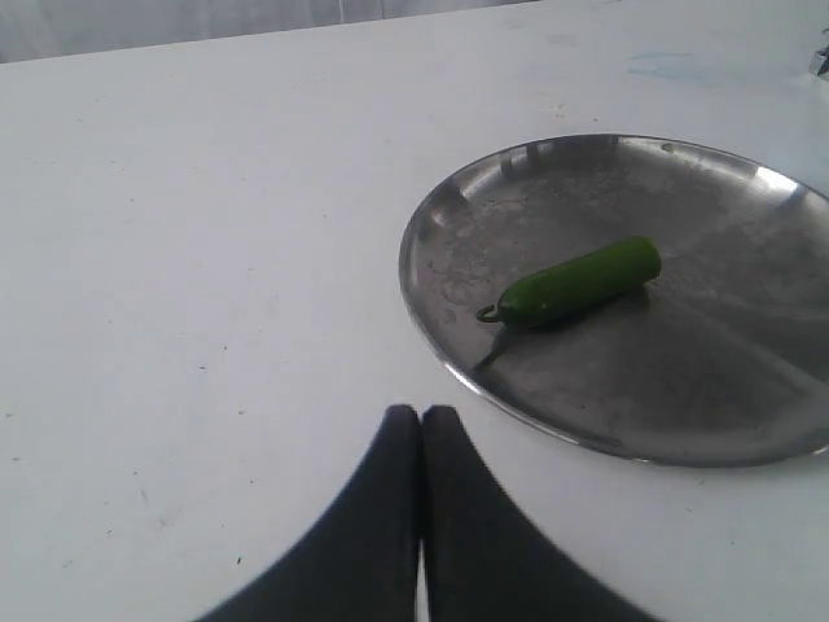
- If the photo were flipped horizontally, which side would the steel plate near (726, 403) be on, right or left? Answer in JSON.
- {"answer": "left"}
- If the arm reached for the image centre instead of the steel plate near (726, 403), which way would it be off from the steel plate near (726, 403), left or right? Answer in JSON.
- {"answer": "left"}
